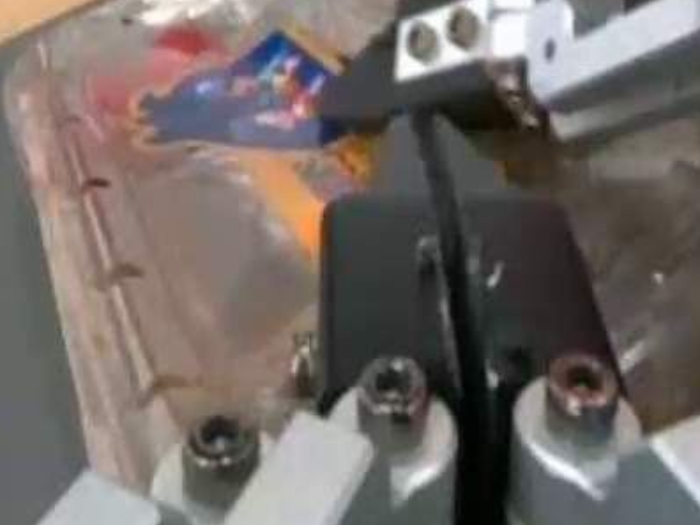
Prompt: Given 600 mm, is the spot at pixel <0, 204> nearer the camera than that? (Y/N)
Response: Y

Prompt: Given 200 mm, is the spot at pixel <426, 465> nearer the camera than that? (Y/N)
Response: Y

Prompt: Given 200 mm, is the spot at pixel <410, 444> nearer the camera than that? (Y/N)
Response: Y

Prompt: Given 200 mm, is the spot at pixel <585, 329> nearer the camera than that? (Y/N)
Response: Y

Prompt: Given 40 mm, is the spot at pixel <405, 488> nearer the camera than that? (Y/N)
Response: N

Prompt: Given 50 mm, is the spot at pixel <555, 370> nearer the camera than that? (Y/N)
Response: N

